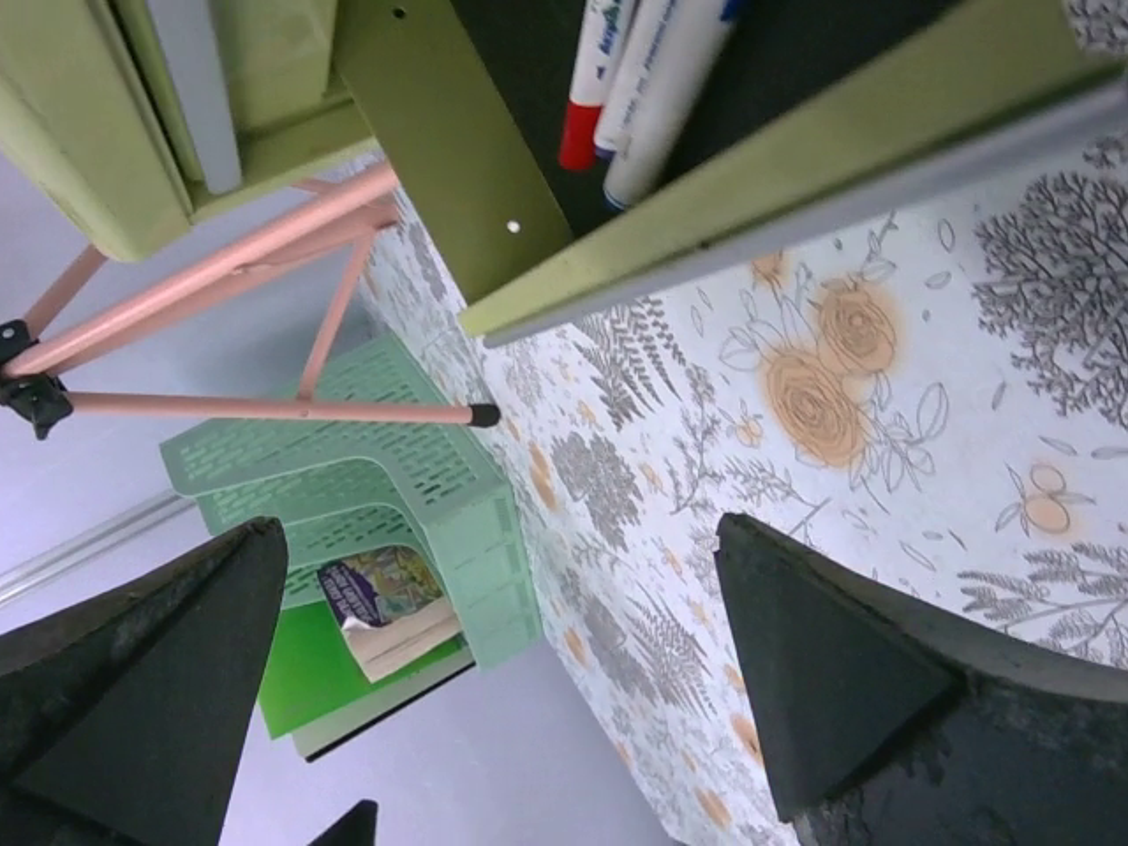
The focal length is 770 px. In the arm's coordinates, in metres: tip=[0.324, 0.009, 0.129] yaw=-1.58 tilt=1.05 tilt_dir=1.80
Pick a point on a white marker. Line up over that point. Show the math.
White marker: pixel (614, 122)
Going straight down, the gripper lands at: (955, 268)
Gap right in the picture ≈ -0.095 m
Gap up in the picture ≈ -0.012 m (as if seen from straight overhead; perspective puts the point's pixel above the landing spot)
Picture right, in the arm's axes = (cos(yaw), sin(yaw)) = (cos(-1.58), sin(-1.58)) = (-0.009, -1.000)
Picture up, in the arm's axes = (-sin(yaw), cos(yaw)) = (1.000, -0.009)
Move = gap right × picture right + gap up × picture up = -0.095 × (-0.009, -1.000) + (-0.012) × (1.000, -0.009) = (-0.011, 0.095) m
Target = tip + move = (0.324, 0.009) + (-0.011, 0.095) = (0.313, 0.104) m
Distance to move = √((-0.011)² + 0.095²) = 0.096 m
Lined up before moving (within 0.02 m)? 0.096 ≥ 0.02, so no
